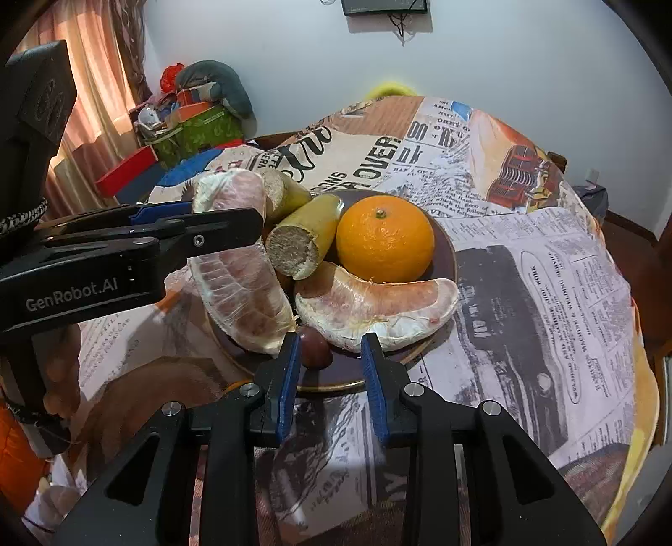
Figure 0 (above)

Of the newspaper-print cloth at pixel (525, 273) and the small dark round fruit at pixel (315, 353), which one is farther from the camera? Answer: newspaper-print cloth
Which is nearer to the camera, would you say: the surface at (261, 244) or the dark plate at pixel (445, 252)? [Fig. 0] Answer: surface at (261, 244)
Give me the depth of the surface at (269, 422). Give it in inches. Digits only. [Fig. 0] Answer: 2.5
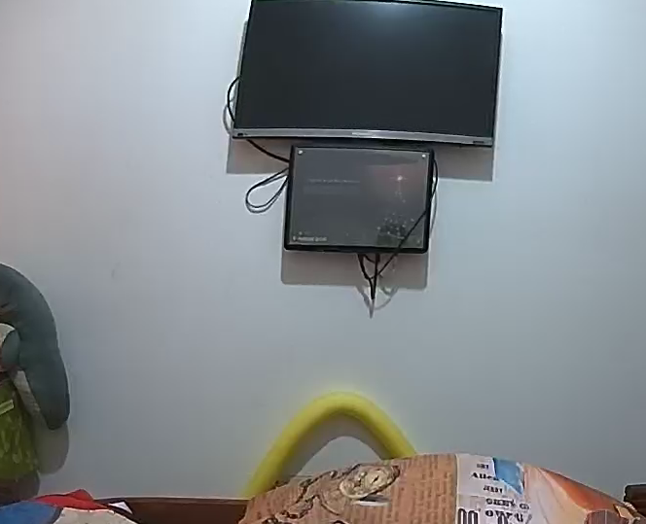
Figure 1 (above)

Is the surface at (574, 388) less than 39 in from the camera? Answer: no
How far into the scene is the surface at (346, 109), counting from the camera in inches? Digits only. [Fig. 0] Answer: 20.0
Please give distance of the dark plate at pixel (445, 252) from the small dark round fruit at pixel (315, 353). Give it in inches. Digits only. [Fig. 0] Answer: 4.5
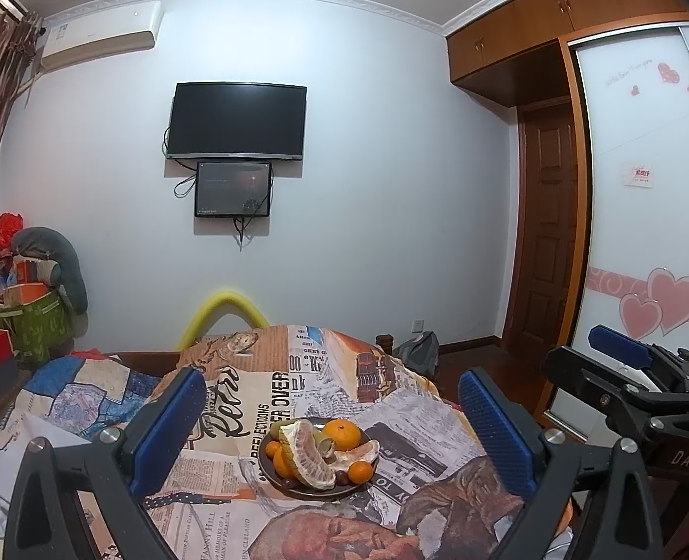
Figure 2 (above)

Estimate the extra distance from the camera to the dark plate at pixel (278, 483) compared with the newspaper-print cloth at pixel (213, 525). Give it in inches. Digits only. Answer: 3.9
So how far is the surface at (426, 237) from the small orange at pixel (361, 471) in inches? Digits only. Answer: 69.4
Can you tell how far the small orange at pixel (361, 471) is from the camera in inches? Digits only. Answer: 14.9
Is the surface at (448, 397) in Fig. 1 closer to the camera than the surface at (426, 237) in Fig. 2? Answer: yes
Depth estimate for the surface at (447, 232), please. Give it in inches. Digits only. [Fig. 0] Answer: 8.4
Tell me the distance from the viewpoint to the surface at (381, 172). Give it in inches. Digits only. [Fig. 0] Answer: 13.9
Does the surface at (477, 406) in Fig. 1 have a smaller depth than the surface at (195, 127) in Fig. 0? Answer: no
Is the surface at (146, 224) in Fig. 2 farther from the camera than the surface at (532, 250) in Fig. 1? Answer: no
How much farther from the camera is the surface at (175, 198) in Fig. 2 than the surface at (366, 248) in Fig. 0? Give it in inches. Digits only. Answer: 49.3
